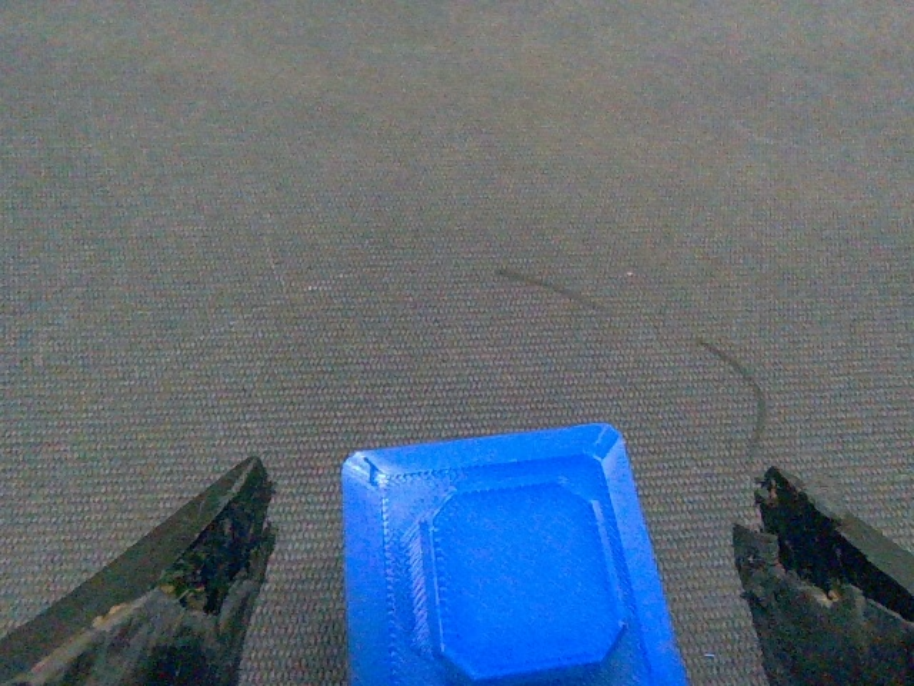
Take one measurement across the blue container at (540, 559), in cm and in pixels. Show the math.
Actual span ≈ 4.5 cm
Endpoints: (346, 570), (651, 554)
Span in pixels = sqrt((651 - 346)^2 + (570 - 554)^2) = 305 px
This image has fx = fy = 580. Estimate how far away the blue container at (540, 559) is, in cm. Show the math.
Distance from the camera = focal length * actual span / span in pixels = 580 * 4.5 / 305 = 8.6 cm
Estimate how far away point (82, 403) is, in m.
0.168
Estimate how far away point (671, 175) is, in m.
0.232
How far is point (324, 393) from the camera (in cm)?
17.3
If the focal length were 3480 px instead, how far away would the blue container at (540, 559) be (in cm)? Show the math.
Distance from the camera = focal length * actual span / span in pixels = 3480 * 4.5 / 305 = 51.3 cm
